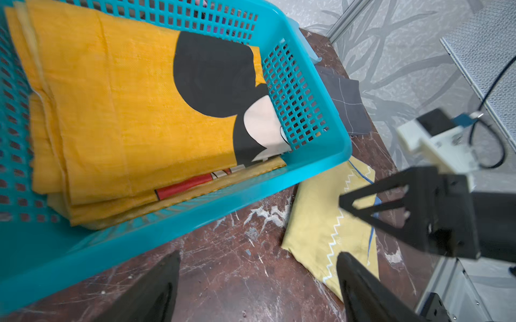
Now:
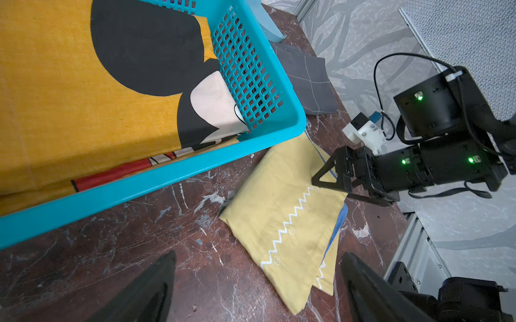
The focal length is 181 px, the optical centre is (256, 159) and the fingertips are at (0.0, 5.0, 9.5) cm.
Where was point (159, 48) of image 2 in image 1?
[220, 76]
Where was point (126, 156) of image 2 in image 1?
[195, 170]
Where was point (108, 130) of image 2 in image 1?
[181, 147]
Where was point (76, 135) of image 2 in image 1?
[159, 151]
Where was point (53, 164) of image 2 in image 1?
[144, 175]
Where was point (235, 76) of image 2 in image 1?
[281, 99]
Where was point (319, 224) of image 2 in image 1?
[357, 239]
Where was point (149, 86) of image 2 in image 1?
[211, 109]
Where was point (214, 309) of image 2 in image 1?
[260, 317]
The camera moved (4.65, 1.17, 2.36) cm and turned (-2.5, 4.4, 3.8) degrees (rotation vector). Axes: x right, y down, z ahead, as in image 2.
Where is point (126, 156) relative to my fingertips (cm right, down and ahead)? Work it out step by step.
Match in image 1: (195, 170)
Lens distortion: small
Corrected for the turn = (195, 170) rotated by (2.5, -4.4, -3.8) degrees = (180, 167)
Parallax in x = 180 - 126 = 54 px
Pixels from centre = 180 - 256 = -76 px
Depth = (focal length * move right - pixels from centre * move ahead) / parallax = (181 * 4.65 - (-76) * 2.36) / 54 = (841.65 - (-179.36)) / 54 = 1021.01 / 54 = 18.9 cm
Right of the camera = (x - centre x) * depth / focal length = (126 - 256) * 18.9 / 181 = -13.6 cm
Down from the camera = (y - centre y) * depth / focal length = (156 - 159) * 18.9 / 181 = -0.3 cm
Offset = (right, down, depth) - fingertips = (-13.6, -0.3, 18.9) - (0.0, 5.0, 9.5) = (-13.6, -5.3, 9.4) cm
If I closed now, would that point be between the fingertips? no
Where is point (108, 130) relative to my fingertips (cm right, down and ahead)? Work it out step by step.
Match in image 1: (181, 147)
Lens distortion: small
Corrected for the turn = (181, 147) rotated by (2.5, -4.4, -3.8) degrees = (163, 144)
Parallax in x = 163 - 108 = 55 px
Pixels from centre = 163 - 256 = -93 px
Depth = (focal length * move right - pixels from centre * move ahead) / parallax = (181 * 4.65 - (-93) * 2.36) / 55 = (841.65 - (-219.48)) / 55 = 1061.13 / 55 = 19.3 cm
Right of the camera: about -15.9 cm
Down from the camera: about -2.9 cm
Offset = (right, down, depth) - fingertips = (-15.9, -2.9, 19.3) - (0.0, 5.0, 9.5) = (-15.9, -7.9, 9.8) cm
If I closed now, would that point be between the fingertips? no
